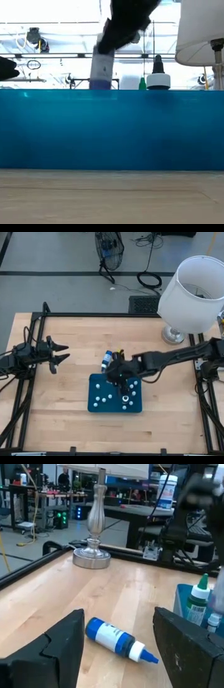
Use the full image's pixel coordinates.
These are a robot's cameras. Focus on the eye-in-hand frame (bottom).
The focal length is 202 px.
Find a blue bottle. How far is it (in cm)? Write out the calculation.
Location: (117, 640)
Opposite edges: (117, 653), (127, 633)
Size in pixels = sqrt((127 - 117)**2 + (653 - 633)**2) = 22 px
True size ~ 3.3 cm
Distance = focal length * true size / size in pixels = 202 * 3.3 / 22 = 30.3 cm
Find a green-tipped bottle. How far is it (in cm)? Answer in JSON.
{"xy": [199, 598], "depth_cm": 32.6}
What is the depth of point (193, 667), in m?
0.068
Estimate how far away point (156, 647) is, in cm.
33.3
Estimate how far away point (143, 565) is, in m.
0.695
